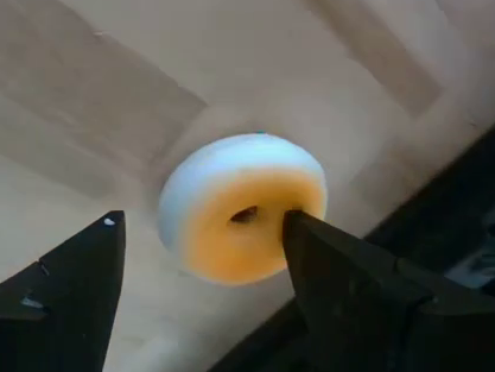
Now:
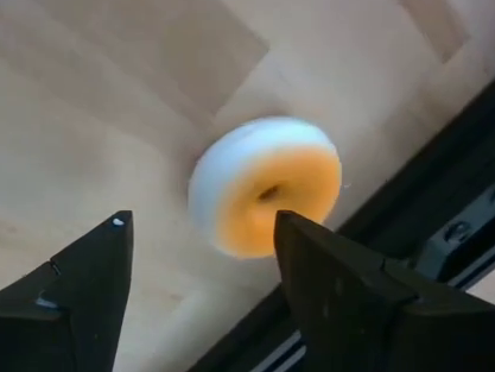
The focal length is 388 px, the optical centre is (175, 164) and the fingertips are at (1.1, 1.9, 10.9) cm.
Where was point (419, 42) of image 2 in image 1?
[382, 94]
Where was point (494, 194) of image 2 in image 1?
[474, 265]
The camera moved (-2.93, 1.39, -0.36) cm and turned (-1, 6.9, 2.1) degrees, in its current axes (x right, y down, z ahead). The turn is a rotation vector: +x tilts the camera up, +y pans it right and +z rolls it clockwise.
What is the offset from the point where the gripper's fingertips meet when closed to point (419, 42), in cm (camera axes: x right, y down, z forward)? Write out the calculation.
Match in image 1: (382, 94)
Lens distortion: small
Corrected for the turn = (382, 94) rotated by (1, -6.9, -2.1) degrees = (323, 85)
Parallax in x = 323 - 419 = -96 px
Pixels from centre = 323 - 175 = 148 px
Depth = (focal length * move right - pixels from centre * move ahead) / parallax = (388 * (-2.93) - 148 * (-0.36)) / (-96) = (-1136.84 - (-53.28)) / (-96) = -1083.56 / (-96) = 11.3 cm
Right of the camera = (x - centre x) * depth / focal length = (419 - 175) * 11.3 / 388 = 7.1 cm
Down from the camera = (y - centre y) * depth / focal length = (42 - 164) * 11.3 / 388 = -3.6 cm
From the fingertips = (right, down, depth) - fingertips = (7.1, -3.6, 11.3) - (1.1, 1.9, 10.9) = (6.0, -5.5, 0.4) cm
Is that point where the fingertips would close? no
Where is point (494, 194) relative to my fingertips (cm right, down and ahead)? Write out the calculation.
Match in image 1: (474, 265)
Lens distortion: small
Corrected for the turn = (474, 265) rotated by (1, -6.9, -2.1) degrees = (408, 241)
Parallax in x = 408 - 494 = -86 px
Pixels from centre = 408 - 175 = 233 px
Depth = (focal length * move right - pixels from centre * move ahead) / parallax = (388 * (-2.93) - 233 * (-0.36)) / (-86) = (-1136.84 - (-83.88)) / (-86) = -1052.96 / (-86) = 12.2 cm
Right of the camera: about 10.2 cm
Down from the camera: about 1.0 cm
From the fingertips = (right, down, depth) - fingertips = (10.2, 1.0, 12.2) - (1.1, 1.9, 10.9) = (9.1, -0.9, 1.3) cm
Is that point where the fingertips would close? no
